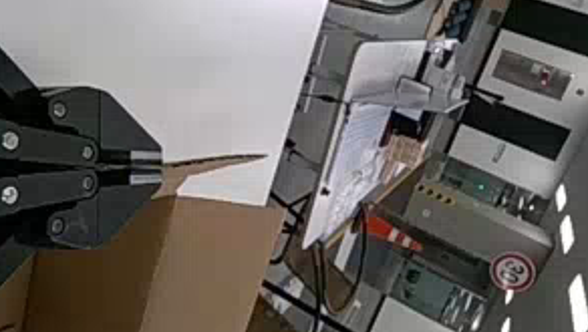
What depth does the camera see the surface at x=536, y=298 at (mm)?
Depth: 6661 millimeters.
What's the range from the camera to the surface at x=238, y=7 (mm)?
It's about 402 millimeters away.
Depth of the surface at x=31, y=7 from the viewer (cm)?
Close to 26 centimeters.
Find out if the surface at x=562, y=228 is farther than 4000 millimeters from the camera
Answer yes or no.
Yes.
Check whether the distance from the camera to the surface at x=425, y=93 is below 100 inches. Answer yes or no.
Yes.
